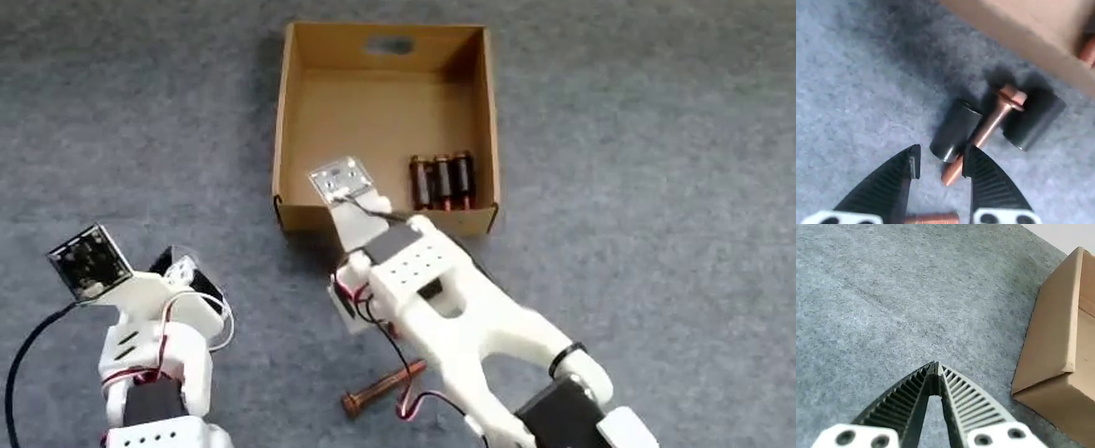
### In this image, is the copper bolt @ (x=994, y=119) over 7 centimetres away from the camera?
Yes

### Depth-wise, which is further back, the surface at (x=885, y=35) or the surface at (x=923, y=177)?
The surface at (x=923, y=177)

### What's the distance to the surface at (x=988, y=67) from the camera position in cm?
12.6 centimetres

### the depth at the surface at (x=990, y=65) in cm?
12.5 centimetres

### Tell me the distance from the viewpoint to the surface at (x=949, y=195). Use cm.
14.9 centimetres

### Measure how far the copper bolt @ (x=994, y=119) and the surface at (x=944, y=168) are from each other. Use cm.
4.9 centimetres

